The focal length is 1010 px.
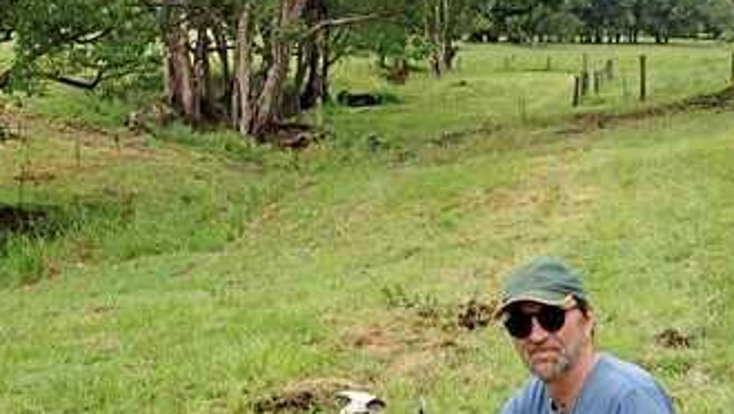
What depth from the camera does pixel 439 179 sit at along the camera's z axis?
53.7 ft

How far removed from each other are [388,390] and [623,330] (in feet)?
6.15

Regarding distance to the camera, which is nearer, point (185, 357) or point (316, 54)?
point (185, 357)

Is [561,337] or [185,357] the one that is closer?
[561,337]

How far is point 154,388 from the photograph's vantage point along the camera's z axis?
21.8 feet

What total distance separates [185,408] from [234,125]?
21455 millimetres

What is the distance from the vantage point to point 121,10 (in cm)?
1475

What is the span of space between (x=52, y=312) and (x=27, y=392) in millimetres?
3142

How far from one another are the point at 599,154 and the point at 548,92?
2346 cm

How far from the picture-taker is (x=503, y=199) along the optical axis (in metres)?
13.7

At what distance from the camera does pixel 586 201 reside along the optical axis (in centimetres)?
1278

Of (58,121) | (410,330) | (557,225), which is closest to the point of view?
(410,330)

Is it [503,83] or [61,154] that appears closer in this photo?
[61,154]

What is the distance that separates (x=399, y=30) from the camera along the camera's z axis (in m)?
29.7

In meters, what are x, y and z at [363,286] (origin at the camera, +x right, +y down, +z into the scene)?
(-0.02, 0.71, 9.27)

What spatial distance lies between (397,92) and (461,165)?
2454cm

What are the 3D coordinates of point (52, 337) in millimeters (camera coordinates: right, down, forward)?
(-2562, 1051, 8484)

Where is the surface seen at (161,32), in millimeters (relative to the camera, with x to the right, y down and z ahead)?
(-3485, -2970, 17137)

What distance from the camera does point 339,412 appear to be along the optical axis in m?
5.87

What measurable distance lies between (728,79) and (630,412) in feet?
104

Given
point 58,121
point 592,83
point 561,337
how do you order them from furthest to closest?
point 592,83
point 58,121
point 561,337

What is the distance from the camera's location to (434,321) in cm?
782

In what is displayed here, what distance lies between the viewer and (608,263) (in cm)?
924
